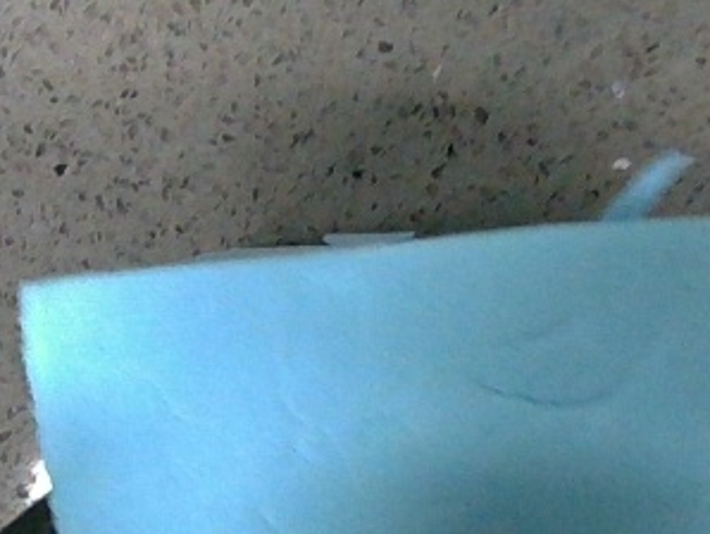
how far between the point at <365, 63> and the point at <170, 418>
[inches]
~5.4in.
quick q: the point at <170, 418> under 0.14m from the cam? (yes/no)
Yes.
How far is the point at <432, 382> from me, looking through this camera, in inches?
~3.2in.
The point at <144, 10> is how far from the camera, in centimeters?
~20.3cm.
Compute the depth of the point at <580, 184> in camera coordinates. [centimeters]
~20.4cm.
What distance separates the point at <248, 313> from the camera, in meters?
~0.083m.
